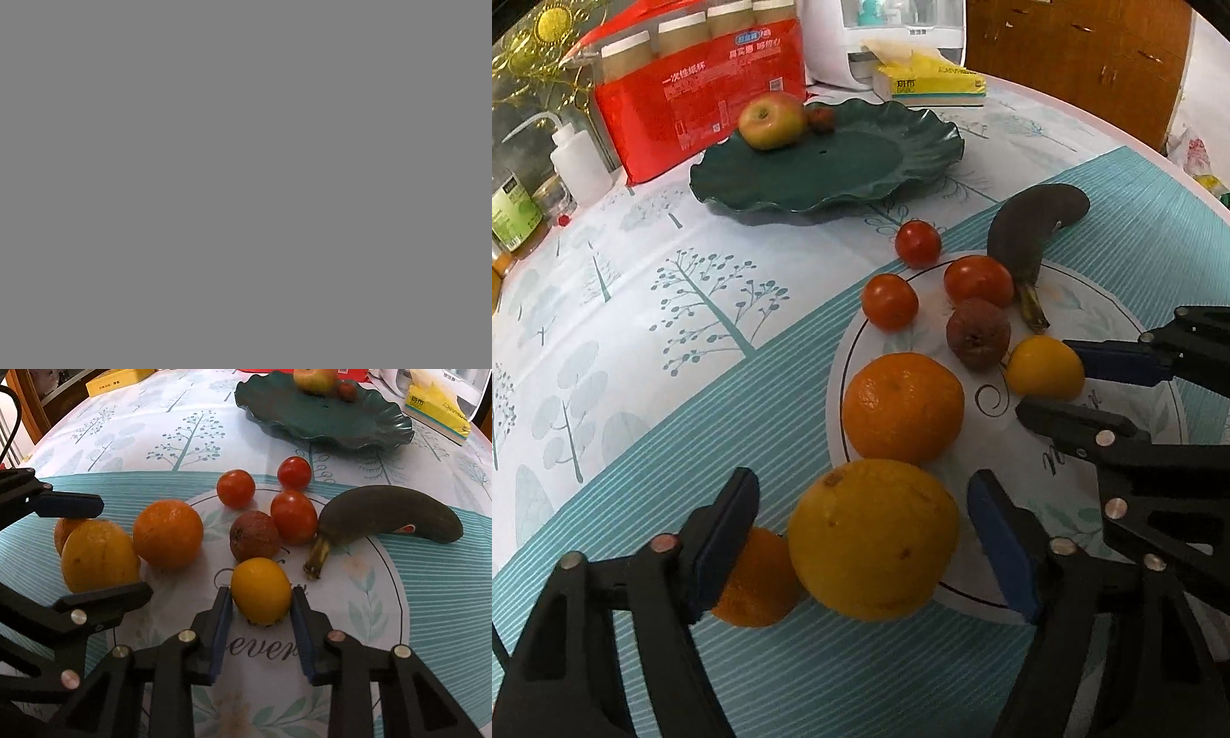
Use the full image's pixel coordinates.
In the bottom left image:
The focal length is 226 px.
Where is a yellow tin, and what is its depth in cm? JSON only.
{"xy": [122, 377], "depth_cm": 37.6}
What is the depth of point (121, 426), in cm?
26.2
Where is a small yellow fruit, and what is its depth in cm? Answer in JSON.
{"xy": [261, 591], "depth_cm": 10.7}
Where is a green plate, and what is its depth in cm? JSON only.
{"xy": [326, 423], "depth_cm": 24.1}
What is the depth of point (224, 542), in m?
0.154
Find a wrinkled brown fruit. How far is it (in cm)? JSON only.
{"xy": [254, 535], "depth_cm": 12.8}
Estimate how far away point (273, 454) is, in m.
0.208
